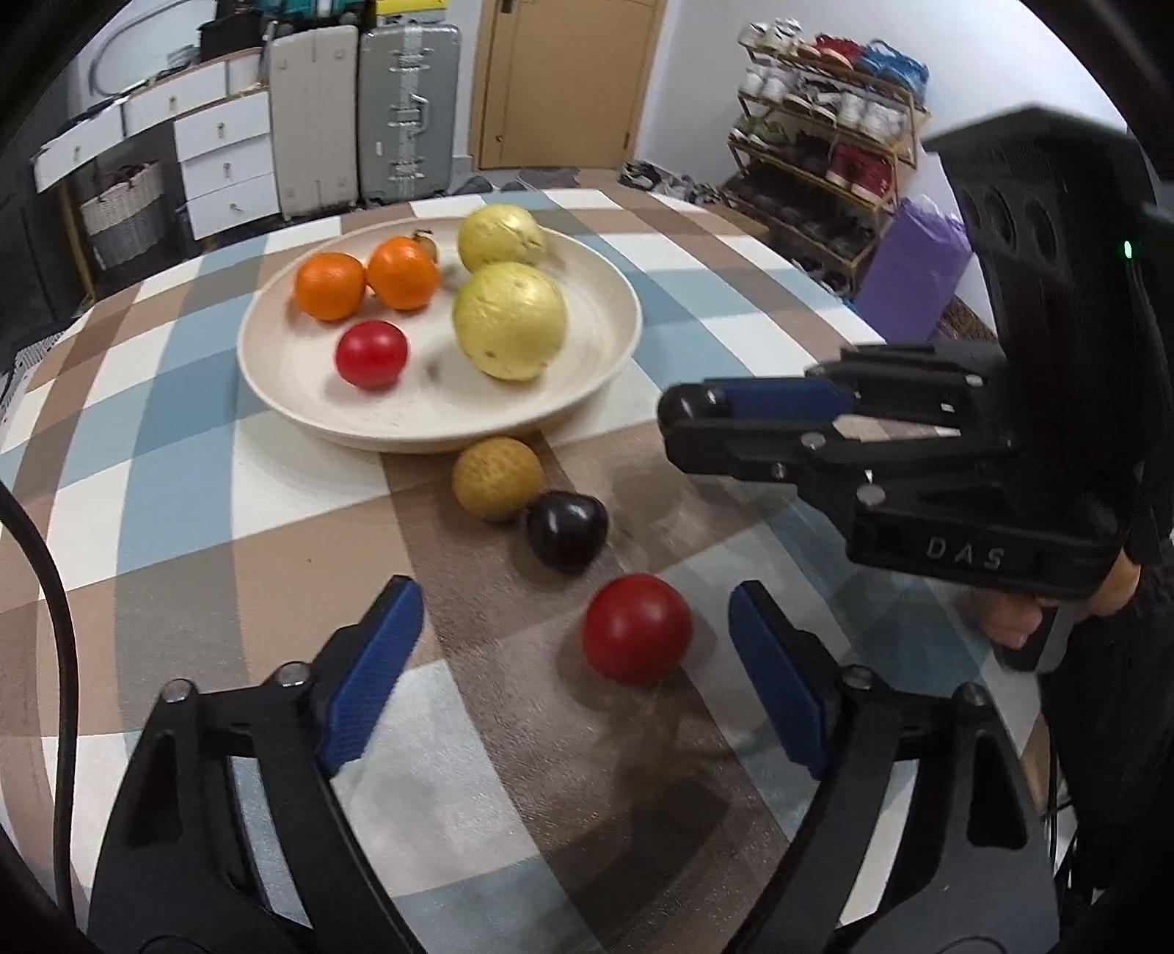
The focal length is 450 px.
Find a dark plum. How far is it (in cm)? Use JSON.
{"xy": [567, 531], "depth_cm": 15.9}
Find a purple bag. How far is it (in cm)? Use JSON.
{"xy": [914, 261], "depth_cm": 109.9}
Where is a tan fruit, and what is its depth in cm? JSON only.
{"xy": [496, 478], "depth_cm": 16.3}
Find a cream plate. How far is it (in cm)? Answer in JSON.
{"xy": [310, 398], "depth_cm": 20.6}
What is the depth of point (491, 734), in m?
0.127
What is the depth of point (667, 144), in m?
2.187
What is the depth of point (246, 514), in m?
0.161
